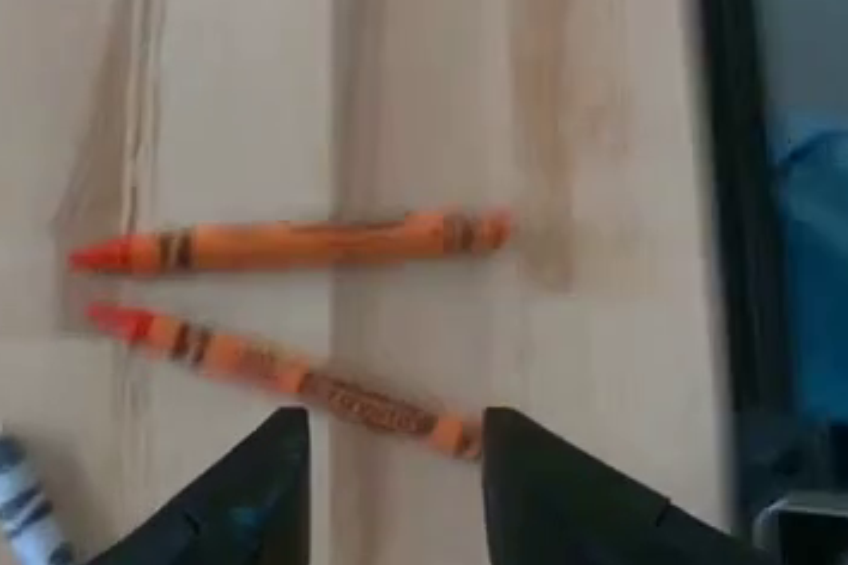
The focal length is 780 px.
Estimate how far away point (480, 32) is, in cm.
18.3
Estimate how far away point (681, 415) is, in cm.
18.0
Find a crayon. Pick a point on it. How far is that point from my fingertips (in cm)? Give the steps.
Where the fingertips would meet: at (405, 448), depth ≈ 11.0 cm
Crayon: at (432, 233), depth ≈ 16.9 cm
Forward = object depth - fingertip depth = 16.9 - 11.0 = 5.9 cm
Right of the fingertips ≈ 1.1 cm
Down from the fingertips ≈ -3.6 cm
Total distance = √(forward² + right² + down²) = √(5.9² + 1.1² + (-3.6)²) = 7.0 cm
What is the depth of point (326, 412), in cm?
16.2
